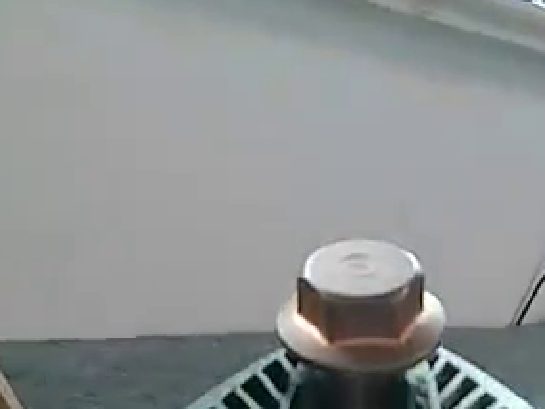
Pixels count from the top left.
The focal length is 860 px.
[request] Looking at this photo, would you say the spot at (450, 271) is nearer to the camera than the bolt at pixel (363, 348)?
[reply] No
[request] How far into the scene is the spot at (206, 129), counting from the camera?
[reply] 47.7 cm
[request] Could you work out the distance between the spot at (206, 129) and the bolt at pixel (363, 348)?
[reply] 37.7 cm
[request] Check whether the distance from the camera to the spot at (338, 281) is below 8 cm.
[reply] No
